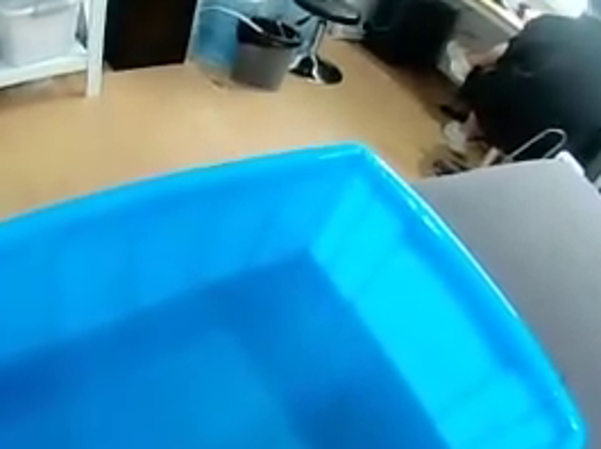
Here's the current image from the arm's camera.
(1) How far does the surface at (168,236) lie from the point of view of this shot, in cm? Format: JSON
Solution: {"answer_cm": 17.6}
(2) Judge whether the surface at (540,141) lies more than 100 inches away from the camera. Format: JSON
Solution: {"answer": false}
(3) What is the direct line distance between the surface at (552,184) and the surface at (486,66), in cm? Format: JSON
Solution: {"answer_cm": 143.3}
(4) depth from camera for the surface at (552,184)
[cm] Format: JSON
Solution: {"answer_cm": 51.5}
